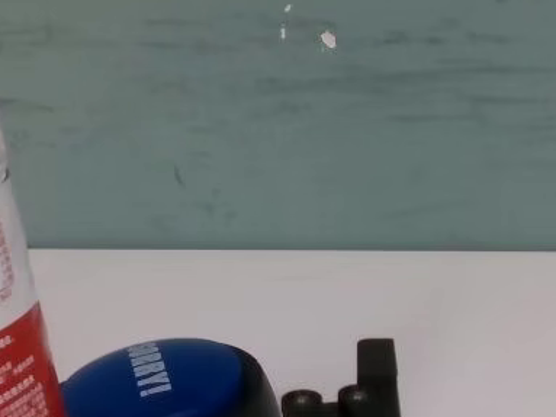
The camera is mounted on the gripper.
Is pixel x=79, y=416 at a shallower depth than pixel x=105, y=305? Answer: Yes.
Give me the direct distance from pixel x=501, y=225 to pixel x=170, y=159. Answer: 20.4 cm.
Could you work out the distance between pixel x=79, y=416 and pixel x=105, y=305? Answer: 19.2 cm.
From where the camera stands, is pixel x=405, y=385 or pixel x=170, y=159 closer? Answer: Pixel x=405, y=385.
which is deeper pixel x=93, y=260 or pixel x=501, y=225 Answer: Pixel x=93, y=260.
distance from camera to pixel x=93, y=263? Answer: 55.4 cm.
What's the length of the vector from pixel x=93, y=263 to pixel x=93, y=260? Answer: 0.6 cm.
